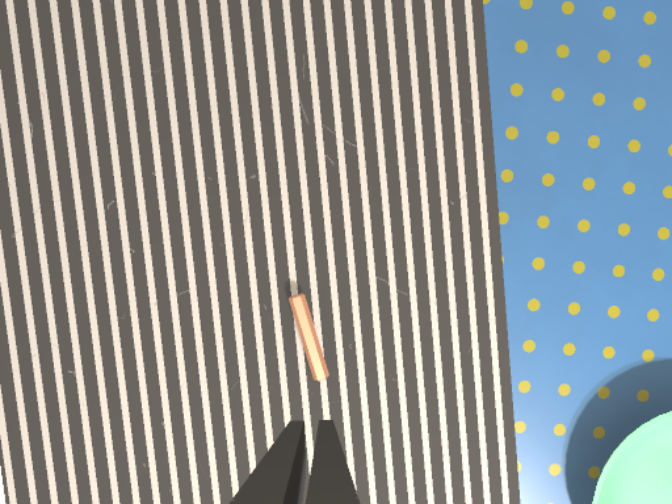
- How far away from the viewer does point [467, 155] sit?
A) 114.5 cm
B) 216.4 cm
C) 32.0 cm
D) 60.6 cm
- C
- What distance separates point [71, 429] from the camera?
A) 31.6 cm
B) 69.1 cm
- A
- Find the distance between point [131, 331] and point [53, 171].
A) 10.4 cm
B) 17.0 cm
C) 6.4 cm
- A
